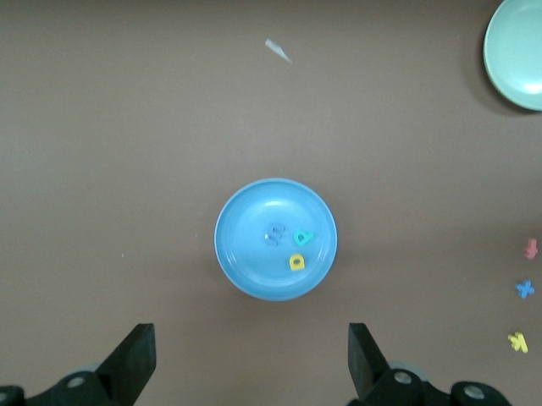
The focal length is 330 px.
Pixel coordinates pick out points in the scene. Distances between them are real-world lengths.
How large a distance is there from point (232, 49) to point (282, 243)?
12.89 inches

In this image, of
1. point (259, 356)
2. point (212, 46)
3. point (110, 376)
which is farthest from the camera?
point (259, 356)

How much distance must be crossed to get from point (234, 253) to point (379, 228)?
0.247m

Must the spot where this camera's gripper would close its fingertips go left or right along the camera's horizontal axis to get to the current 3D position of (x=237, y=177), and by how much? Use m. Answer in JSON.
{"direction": "left", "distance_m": 0.049}

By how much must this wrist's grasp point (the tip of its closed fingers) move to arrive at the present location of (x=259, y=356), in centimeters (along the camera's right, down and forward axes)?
(-1.4, 19.7, 40.1)

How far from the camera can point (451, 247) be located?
21.77 inches

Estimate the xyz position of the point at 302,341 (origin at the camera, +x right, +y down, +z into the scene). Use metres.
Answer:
(0.050, 0.232, 0.564)

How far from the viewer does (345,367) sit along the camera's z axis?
56.6cm

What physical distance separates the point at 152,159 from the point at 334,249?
0.334 m

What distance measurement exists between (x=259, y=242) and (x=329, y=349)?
0.733ft

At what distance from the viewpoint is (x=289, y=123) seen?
1.769 ft

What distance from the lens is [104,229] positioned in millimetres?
551

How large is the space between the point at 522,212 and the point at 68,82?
787mm

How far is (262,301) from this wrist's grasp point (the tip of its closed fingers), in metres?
0.407

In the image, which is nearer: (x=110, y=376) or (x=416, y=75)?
(x=110, y=376)

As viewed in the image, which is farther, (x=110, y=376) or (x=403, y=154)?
(x=403, y=154)

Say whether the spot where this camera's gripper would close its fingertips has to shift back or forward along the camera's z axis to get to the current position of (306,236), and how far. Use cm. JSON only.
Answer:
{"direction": "forward", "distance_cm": 37.6}

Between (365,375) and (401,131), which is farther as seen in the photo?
(401,131)

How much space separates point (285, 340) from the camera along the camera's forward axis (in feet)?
1.849

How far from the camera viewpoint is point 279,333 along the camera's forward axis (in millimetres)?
563

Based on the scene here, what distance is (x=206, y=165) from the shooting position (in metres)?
0.544

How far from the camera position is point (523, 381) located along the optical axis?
22.40 inches

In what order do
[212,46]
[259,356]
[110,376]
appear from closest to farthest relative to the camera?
[110,376] < [212,46] < [259,356]

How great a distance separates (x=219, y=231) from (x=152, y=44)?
1.062 feet

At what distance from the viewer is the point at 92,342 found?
56.4 centimetres

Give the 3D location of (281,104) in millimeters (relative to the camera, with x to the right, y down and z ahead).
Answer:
(13, -168, 537)

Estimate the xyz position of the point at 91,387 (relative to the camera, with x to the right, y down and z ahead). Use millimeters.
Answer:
(-56, 56, 100)
